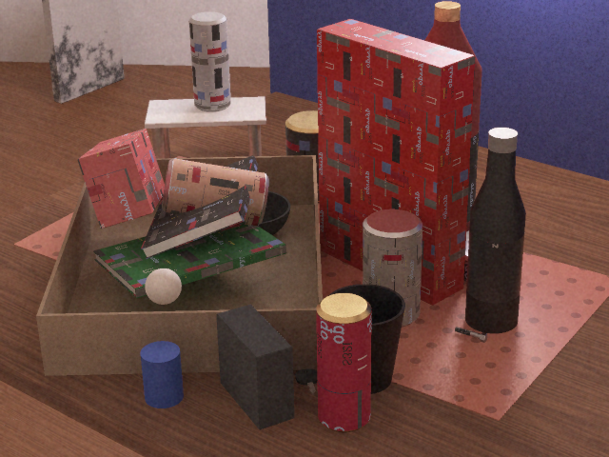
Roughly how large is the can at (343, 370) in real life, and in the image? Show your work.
Physical span ≈ 13.9 cm
Opposite edges: (343, 293), (343, 431)
Apparent span = 431 - 293 = 138 px
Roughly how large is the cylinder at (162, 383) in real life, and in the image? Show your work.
Physical span ≈ 6.8 cm
Opposite edges: (159, 341), (164, 407)
Apparent span = √((164 - 159)² + (407 - 341)²) = 66 px
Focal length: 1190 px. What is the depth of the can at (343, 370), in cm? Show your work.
Depth = focal length · physical span / apparent span = 1190 · 13.9 / 138 = 119.9 cm
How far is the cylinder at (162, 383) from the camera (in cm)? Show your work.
Depth = focal length · physical span / apparent span = 1190 · 6.8 / 66 = 122.6 cm
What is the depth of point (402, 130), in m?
1.33
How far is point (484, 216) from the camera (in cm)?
127.7
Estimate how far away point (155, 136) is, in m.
1.68
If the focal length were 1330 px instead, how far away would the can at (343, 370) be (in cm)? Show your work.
Depth = focal length · physical span / apparent span = 1330 · 13.9 / 138 = 134.0 cm
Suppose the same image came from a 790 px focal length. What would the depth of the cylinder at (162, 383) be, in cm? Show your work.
Depth = focal length · physical span / apparent span = 790 · 6.8 / 66 = 81.4 cm
